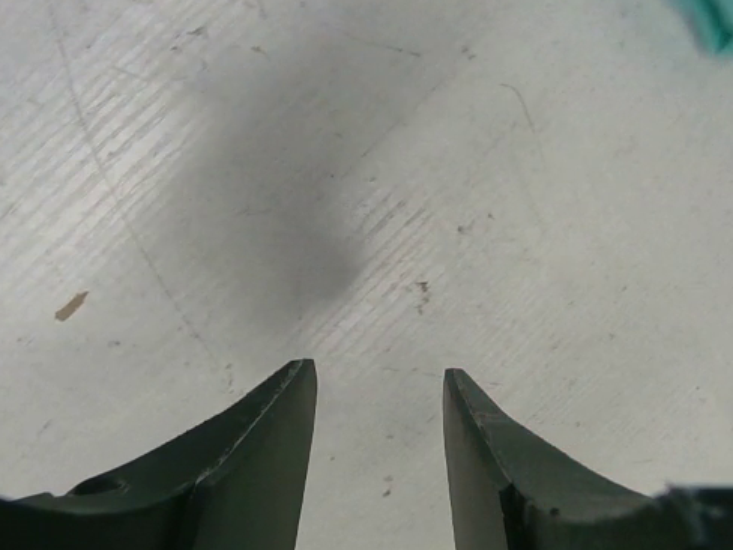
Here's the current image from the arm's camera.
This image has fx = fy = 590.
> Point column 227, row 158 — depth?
18.3 centimeters
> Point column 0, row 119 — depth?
16.8 centimeters
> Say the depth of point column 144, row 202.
18.2 centimeters
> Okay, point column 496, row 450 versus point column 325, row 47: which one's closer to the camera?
point column 496, row 450
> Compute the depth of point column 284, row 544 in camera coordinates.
11.5 centimeters
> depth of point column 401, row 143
19.2 centimeters
